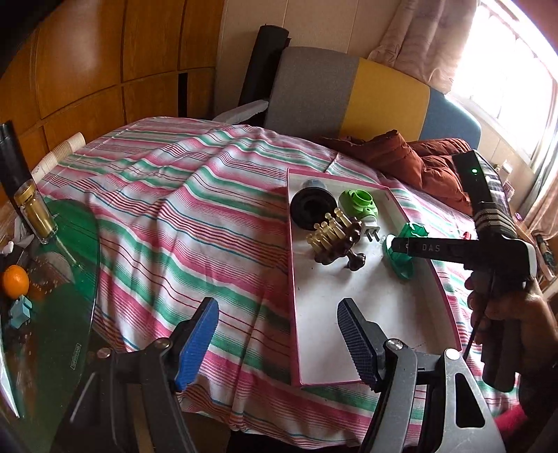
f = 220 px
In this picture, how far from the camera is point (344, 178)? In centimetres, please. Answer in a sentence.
Point (344, 178) sits 33.5 centimetres from the camera.
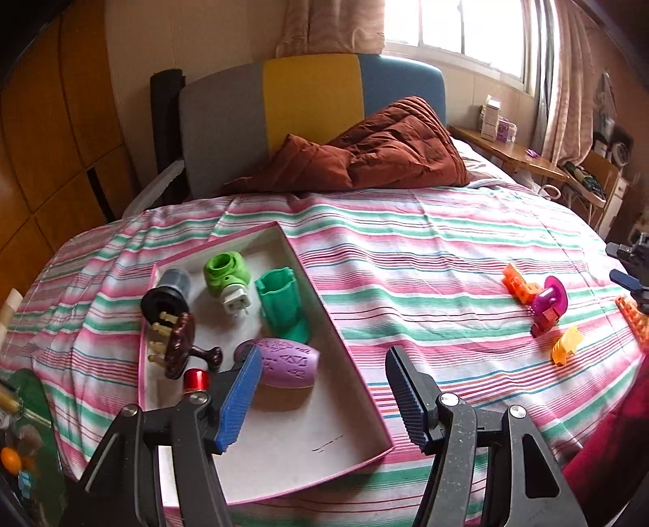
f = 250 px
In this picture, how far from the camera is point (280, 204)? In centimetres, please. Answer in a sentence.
Point (280, 204) sits 42.7 centimetres from the camera.
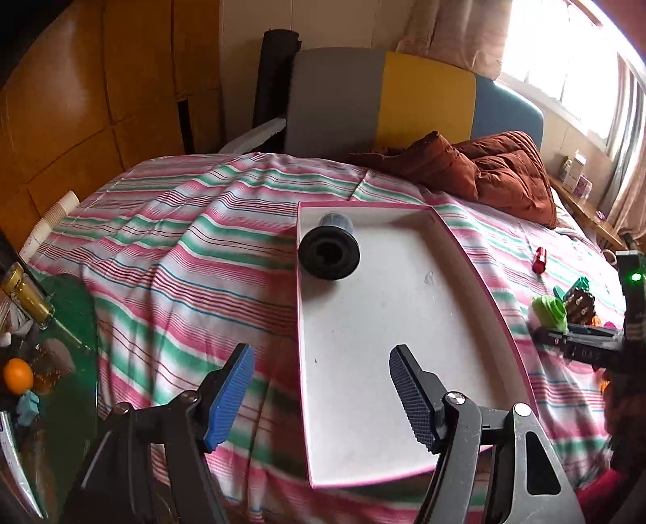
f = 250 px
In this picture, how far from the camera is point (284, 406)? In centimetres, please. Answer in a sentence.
Point (284, 406) sits 16.6 centimetres from the camera.
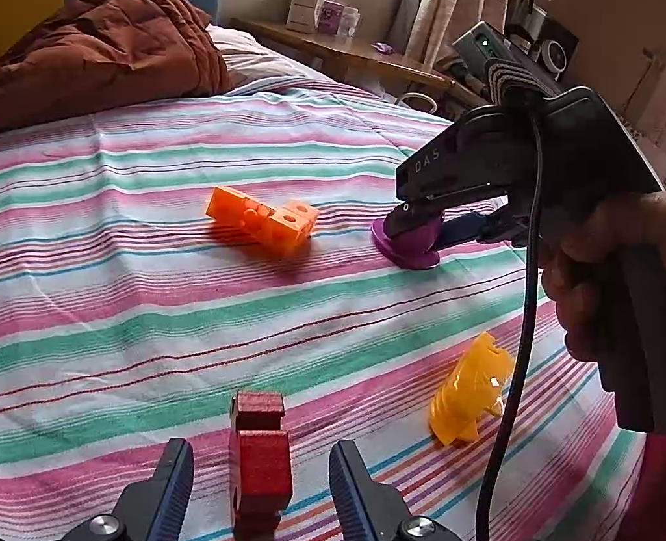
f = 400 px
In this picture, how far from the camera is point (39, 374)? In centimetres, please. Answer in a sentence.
Point (39, 374) sits 12.7 centimetres from the camera.
